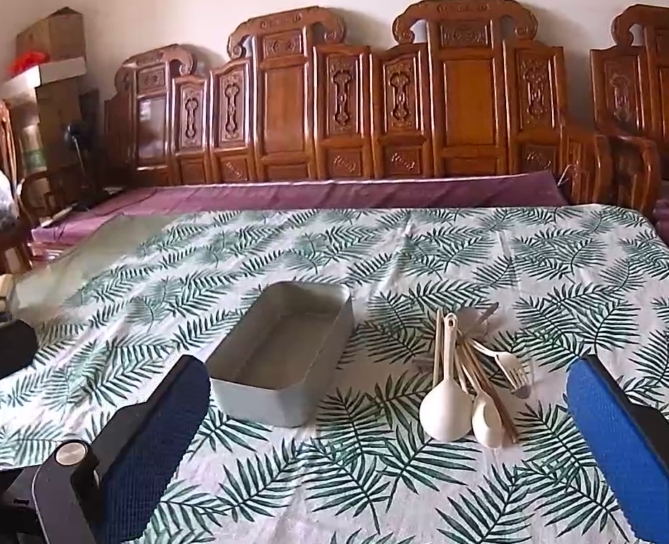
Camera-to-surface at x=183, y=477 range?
39.2 cm.
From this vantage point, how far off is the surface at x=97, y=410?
48.6 cm.
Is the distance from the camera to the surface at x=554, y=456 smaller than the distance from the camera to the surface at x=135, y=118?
Yes.
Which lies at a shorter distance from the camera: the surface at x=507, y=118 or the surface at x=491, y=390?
The surface at x=491, y=390.
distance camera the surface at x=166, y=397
9.8 cm.
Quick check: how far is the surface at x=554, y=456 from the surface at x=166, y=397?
37.5 cm.
